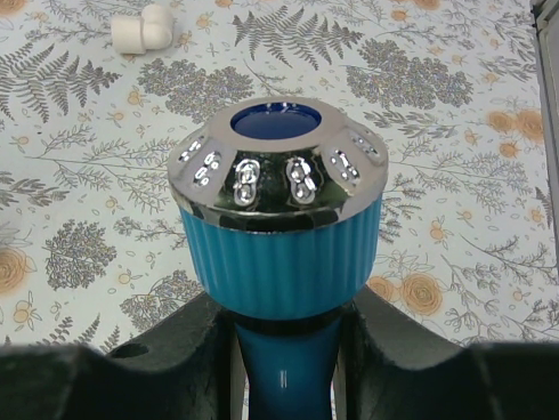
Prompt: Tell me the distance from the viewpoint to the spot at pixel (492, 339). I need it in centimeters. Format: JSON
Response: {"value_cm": 39.1}

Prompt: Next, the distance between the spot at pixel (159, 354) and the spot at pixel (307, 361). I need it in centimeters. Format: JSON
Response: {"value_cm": 4.2}

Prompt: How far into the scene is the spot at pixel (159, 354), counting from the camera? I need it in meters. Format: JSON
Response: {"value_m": 0.073}

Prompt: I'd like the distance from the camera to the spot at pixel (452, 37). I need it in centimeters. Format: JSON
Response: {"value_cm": 55.9}

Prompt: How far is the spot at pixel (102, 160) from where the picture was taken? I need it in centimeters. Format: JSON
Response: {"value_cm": 42.4}

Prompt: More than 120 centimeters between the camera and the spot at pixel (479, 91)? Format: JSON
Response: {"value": false}

